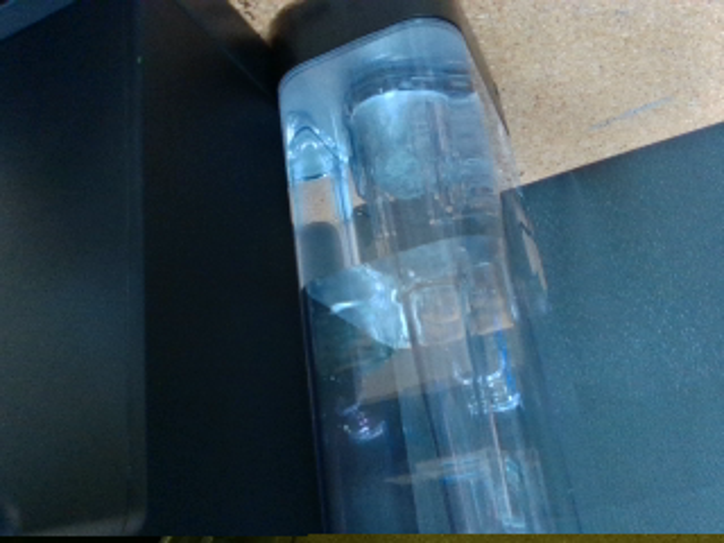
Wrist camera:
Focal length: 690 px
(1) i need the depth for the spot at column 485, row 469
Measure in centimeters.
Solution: Around 20.2 cm.
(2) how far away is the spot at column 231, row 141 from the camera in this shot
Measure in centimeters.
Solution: It's roughly 23.6 cm from the lens.
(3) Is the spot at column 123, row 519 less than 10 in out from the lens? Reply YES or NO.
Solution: YES
